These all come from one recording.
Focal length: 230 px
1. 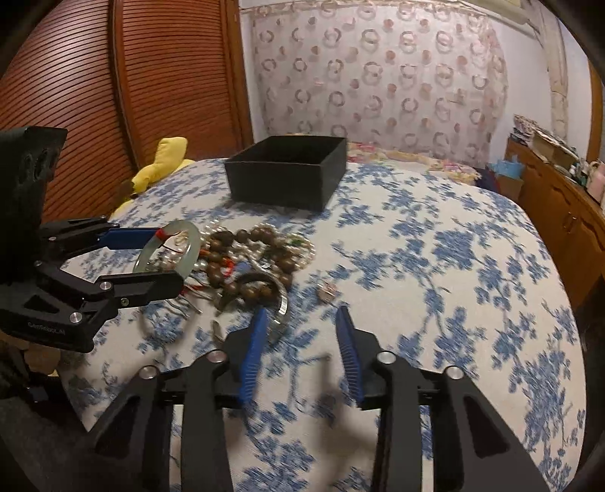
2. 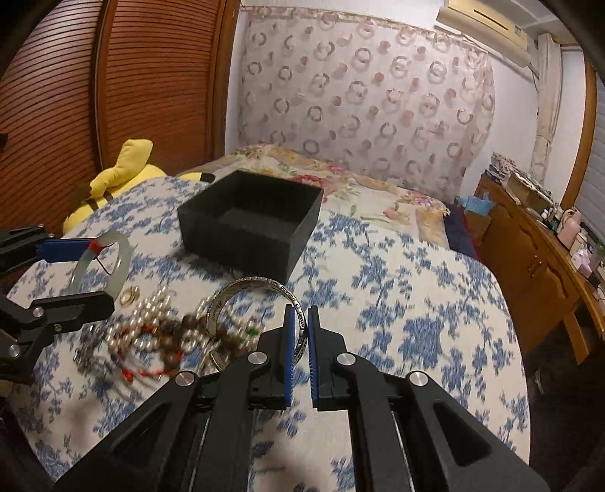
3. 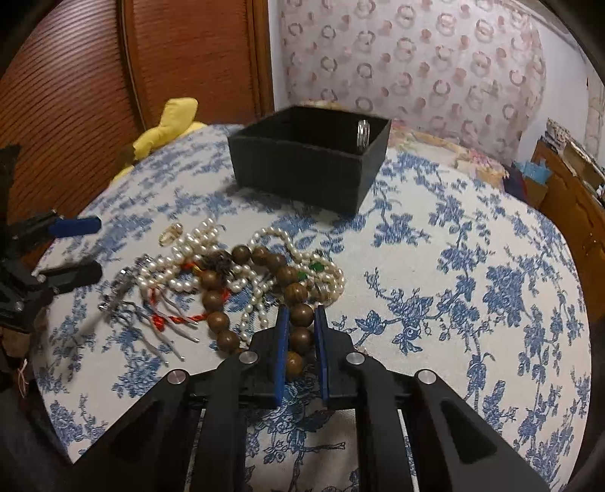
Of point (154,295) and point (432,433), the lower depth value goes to point (432,433).
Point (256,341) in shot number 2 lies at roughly one hundred seventy-seven millimetres from the camera.
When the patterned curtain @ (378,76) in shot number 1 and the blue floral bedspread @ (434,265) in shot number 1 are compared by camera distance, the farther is the patterned curtain.
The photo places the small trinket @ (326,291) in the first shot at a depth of one hundred sixty-eight millimetres.
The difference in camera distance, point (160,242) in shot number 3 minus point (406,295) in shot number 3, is forty-two millimetres.
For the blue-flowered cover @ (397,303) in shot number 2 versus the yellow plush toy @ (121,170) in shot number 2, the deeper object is the yellow plush toy.
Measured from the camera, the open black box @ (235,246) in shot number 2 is two hundred sixteen millimetres away.
